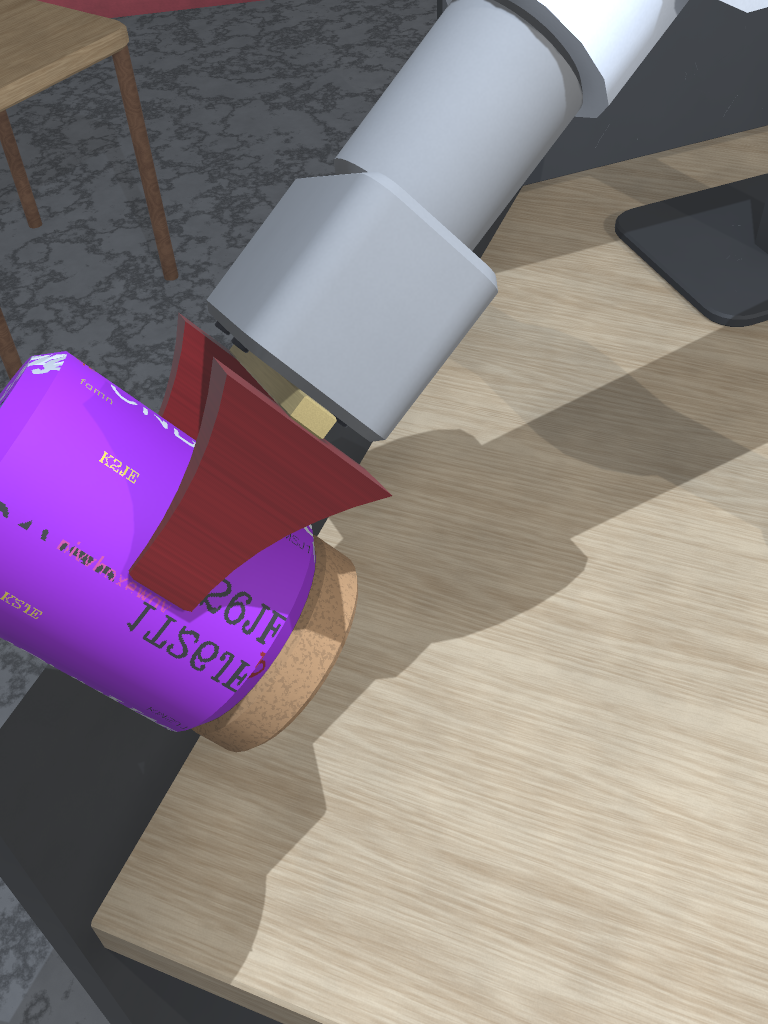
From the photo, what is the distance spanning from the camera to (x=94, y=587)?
23.2cm

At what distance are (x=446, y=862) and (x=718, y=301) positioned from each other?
47.4 centimetres

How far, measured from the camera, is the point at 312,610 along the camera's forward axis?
0.849 feet

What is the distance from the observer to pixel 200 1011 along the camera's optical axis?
61.7cm

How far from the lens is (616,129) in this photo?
670mm

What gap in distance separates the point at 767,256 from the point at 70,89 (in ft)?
7.36

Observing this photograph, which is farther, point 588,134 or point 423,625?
point 588,134

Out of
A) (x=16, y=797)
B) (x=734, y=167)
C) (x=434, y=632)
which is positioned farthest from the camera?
(x=734, y=167)

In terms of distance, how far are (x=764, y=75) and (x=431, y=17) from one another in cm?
233.4

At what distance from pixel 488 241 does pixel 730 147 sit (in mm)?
277

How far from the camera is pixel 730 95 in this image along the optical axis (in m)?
0.69

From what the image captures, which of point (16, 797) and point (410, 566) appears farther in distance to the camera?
point (410, 566)

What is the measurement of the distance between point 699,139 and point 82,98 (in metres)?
2.18

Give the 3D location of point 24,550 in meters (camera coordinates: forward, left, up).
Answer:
(0.225, 0.081, -0.009)

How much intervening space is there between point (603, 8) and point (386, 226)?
0.254 ft

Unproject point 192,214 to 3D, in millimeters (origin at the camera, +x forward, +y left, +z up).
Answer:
(2079, 398, 618)

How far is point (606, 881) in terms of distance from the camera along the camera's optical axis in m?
0.45

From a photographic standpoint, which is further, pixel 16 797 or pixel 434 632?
pixel 434 632

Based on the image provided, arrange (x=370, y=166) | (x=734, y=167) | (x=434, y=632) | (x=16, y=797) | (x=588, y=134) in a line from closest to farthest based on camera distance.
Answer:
(x=370, y=166)
(x=16, y=797)
(x=434, y=632)
(x=588, y=134)
(x=734, y=167)

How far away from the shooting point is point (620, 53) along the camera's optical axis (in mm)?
241

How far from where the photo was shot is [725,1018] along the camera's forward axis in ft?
1.35

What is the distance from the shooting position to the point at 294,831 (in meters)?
0.48

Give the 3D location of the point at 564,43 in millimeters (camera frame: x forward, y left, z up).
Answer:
(240, -43, 112)
